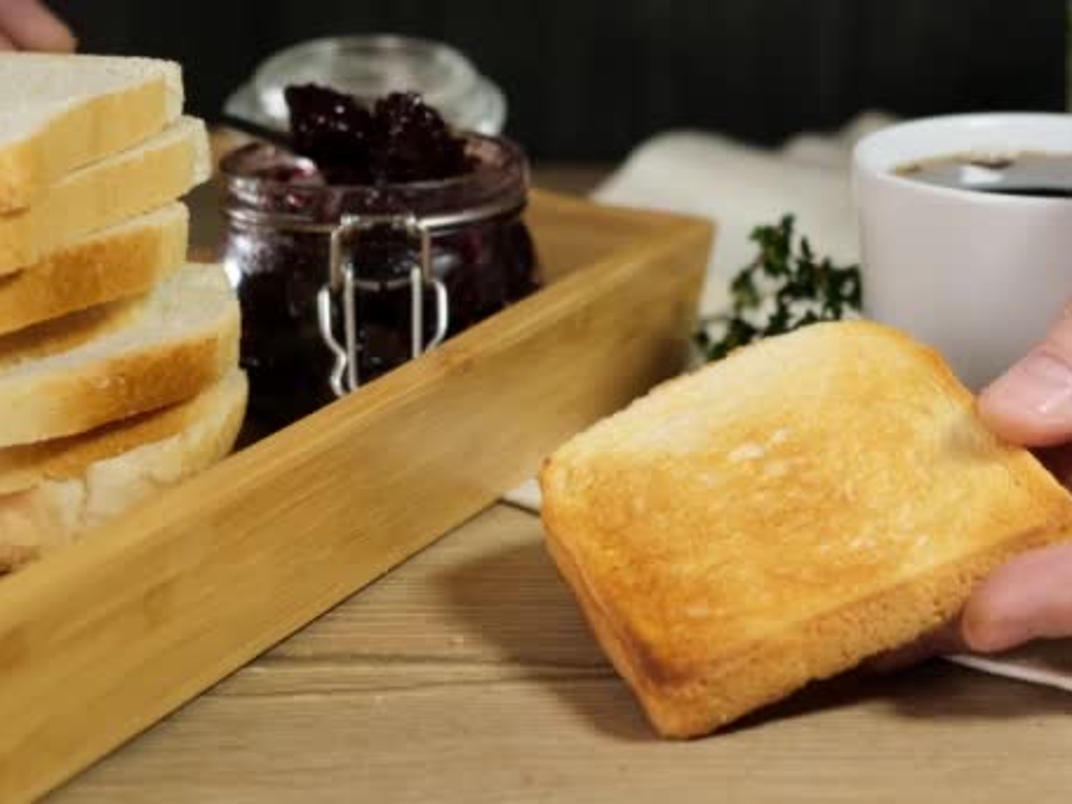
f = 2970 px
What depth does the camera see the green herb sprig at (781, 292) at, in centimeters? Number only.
81.5
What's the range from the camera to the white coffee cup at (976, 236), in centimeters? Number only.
73.4
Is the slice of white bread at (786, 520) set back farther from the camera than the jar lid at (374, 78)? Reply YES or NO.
NO
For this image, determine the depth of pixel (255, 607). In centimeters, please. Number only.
66.3
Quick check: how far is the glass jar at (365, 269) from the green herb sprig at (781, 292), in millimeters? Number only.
124
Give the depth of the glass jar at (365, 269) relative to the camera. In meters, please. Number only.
0.753
